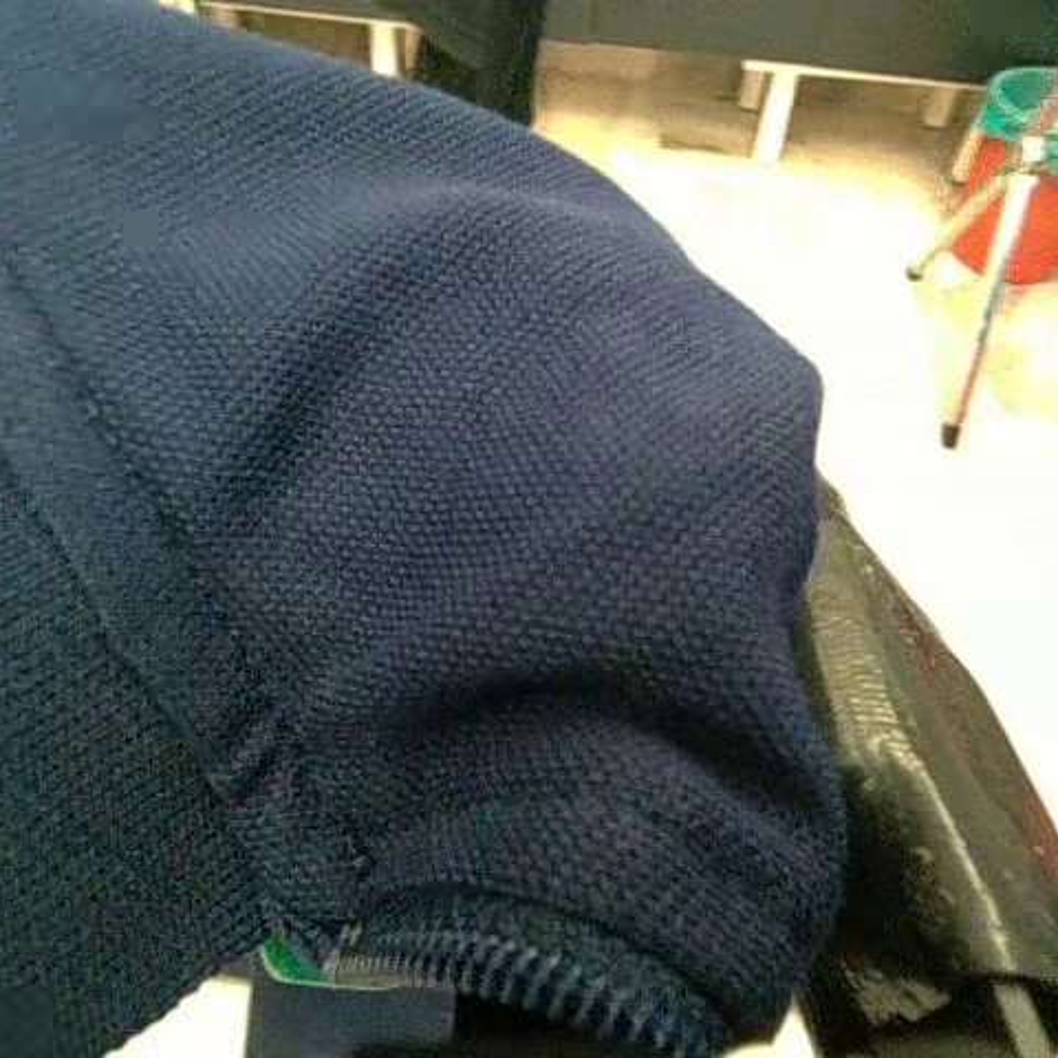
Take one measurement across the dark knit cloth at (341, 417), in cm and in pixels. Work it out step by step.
Actual size ≈ 7.8 cm
Edge pixels: (341, 65), (341, 977)
Apparent size = 977 - 65 = 912 px
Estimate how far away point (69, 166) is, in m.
0.07
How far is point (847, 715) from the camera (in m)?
0.06
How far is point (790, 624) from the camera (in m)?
0.07
